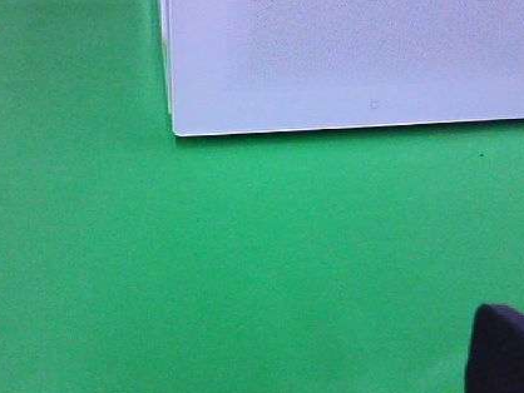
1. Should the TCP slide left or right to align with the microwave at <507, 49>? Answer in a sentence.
Measured against the claw, the microwave at <507, 49> lies right.
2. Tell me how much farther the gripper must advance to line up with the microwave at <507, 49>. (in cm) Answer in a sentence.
The fingertips would draw level with the microwave at <507, 49> after a forward move of 38.7 centimetres.
